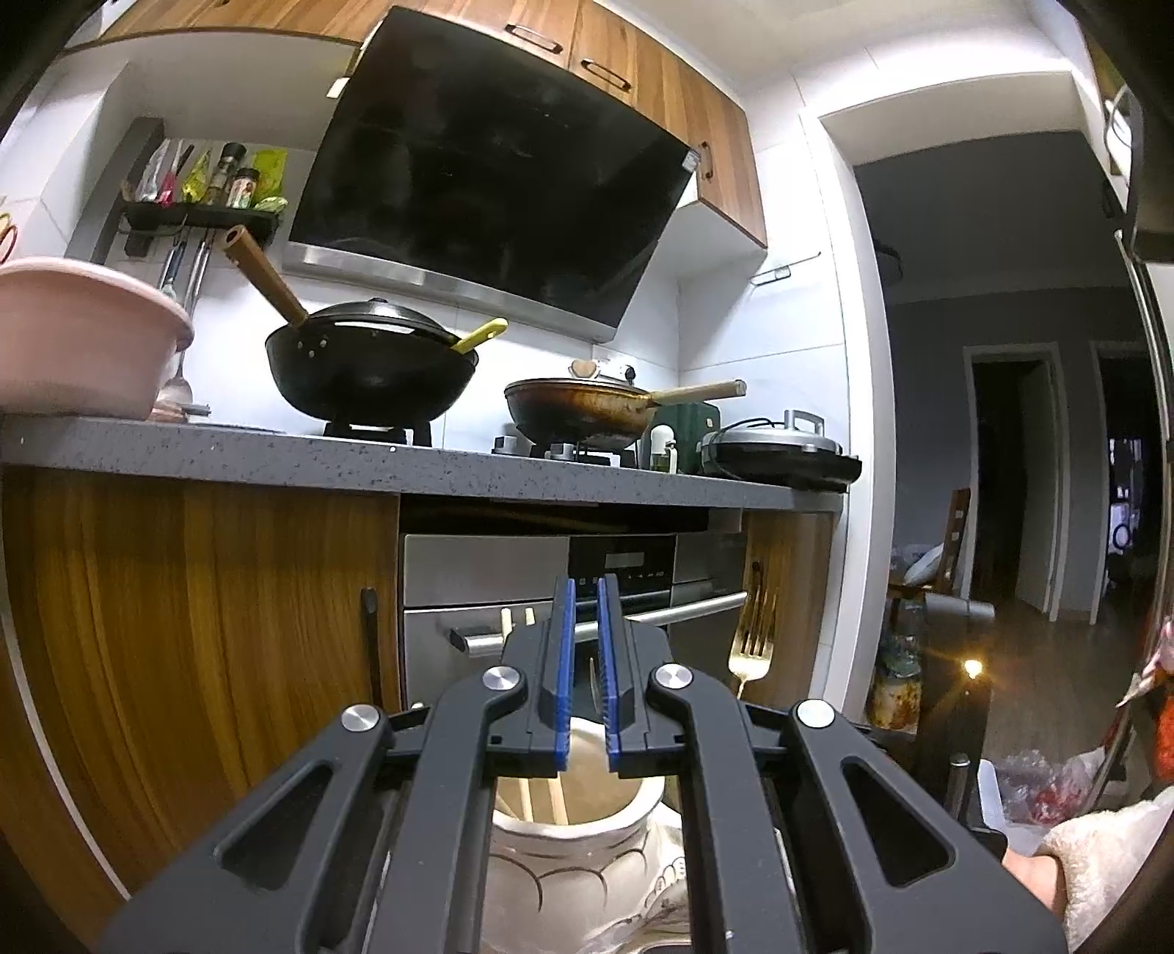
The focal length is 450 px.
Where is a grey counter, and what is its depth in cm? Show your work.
Location: (441, 459)
Opposite edges: (419, 495), (422, 448)
Span in pixels = √((422 − 419)² + (495 − 448)²) = 47 px
Actual span ≈ 4.3 cm
Distance from the camera = focal length × actual span / span in pixels = 450 × 4.3 / 47 = 41.2 cm
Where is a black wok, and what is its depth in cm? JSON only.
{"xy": [371, 368], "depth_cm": 54.2}
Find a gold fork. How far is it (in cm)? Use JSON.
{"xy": [750, 646], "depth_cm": 25.8}
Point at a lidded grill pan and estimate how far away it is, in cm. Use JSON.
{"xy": [778, 452], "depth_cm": 83.7}
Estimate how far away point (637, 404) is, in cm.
84.1
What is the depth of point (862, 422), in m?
0.975
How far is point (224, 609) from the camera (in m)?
0.302
